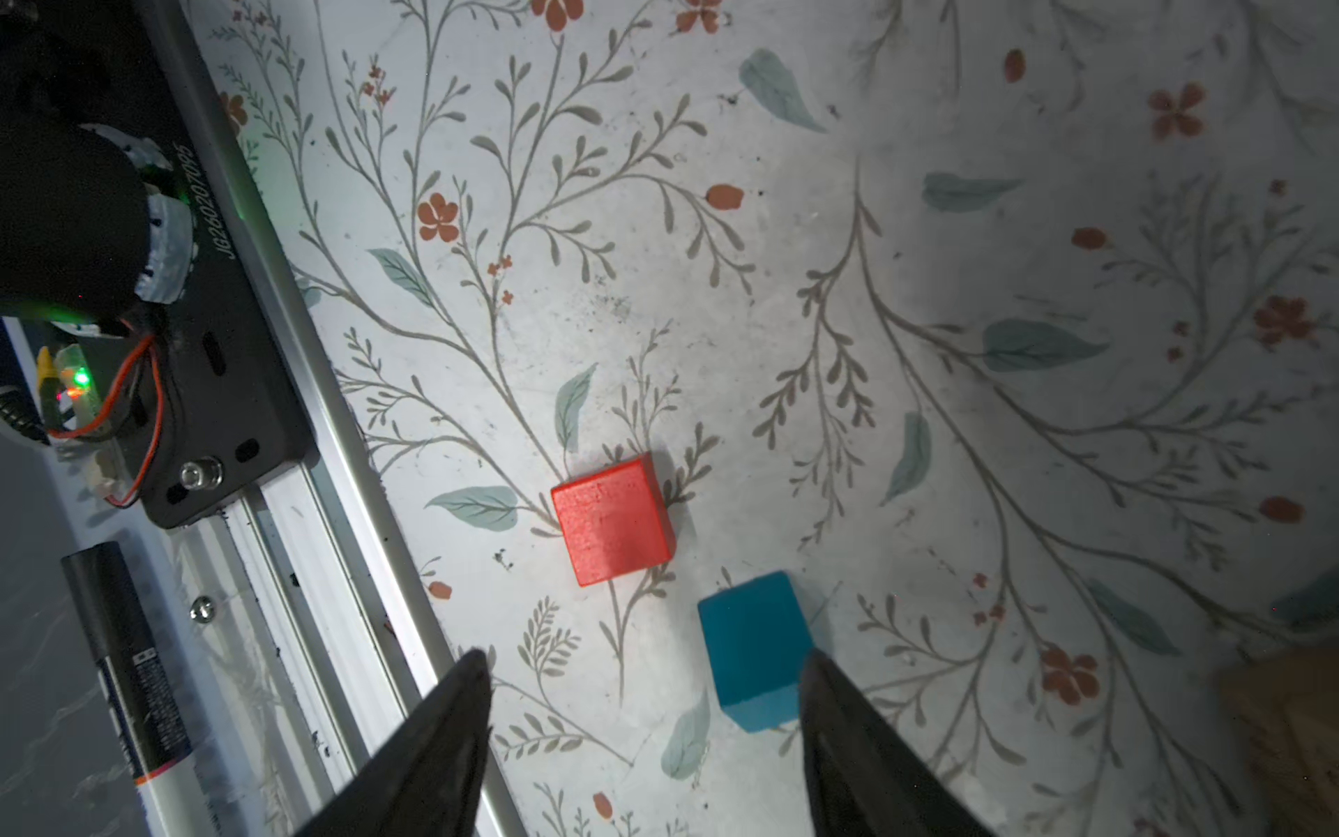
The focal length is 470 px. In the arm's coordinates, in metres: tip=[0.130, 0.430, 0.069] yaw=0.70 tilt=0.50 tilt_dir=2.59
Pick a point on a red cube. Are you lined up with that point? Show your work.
Red cube: at (611, 507)
Going straight down, the gripper lands at: (672, 576)
Gap right in the picture: about -0.017 m
Gap up in the picture: about 0.023 m
Picture right, in the arm's axes = (cos(yaw), sin(yaw)) = (cos(0.70), sin(0.70)) = (0.765, 0.644)
Picture up, in the arm's axes = (-sin(yaw), cos(yaw)) = (-0.644, 0.765)
Move = gap right * picture right + gap up * picture up = -0.017 * (0.765, 0.644) + 0.023 * (-0.644, 0.765) = (-0.028, 0.007) m
Target = tip + move = (0.130, 0.430) + (-0.028, 0.007) = (0.102, 0.437) m
Distance to move = sqrt((-0.028)^2 + 0.007^2) = 0.029 m
Lined up (within 0.02 m)? 0.029 >= 0.02, so no
